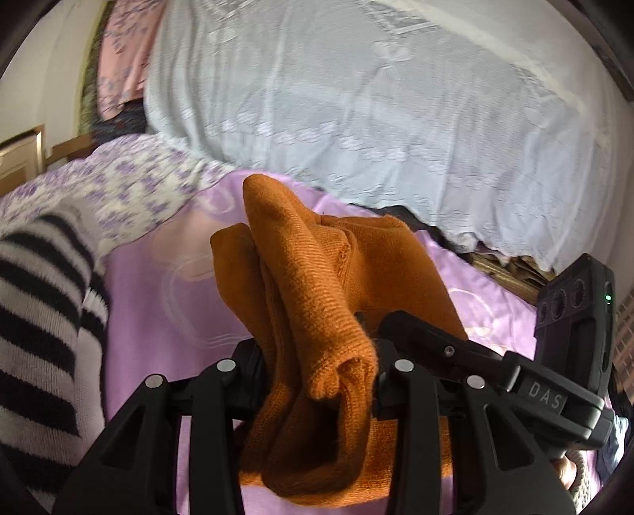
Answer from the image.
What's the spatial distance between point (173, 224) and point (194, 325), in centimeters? Straight line: 20 cm.
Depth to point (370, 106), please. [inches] It's roughly 19 in from the lens.
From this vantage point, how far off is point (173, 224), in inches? Estimated at 13 in.
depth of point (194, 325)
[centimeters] Around 22 cm.
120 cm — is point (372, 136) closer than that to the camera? Yes
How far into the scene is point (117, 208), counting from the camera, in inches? 13 in from the camera.
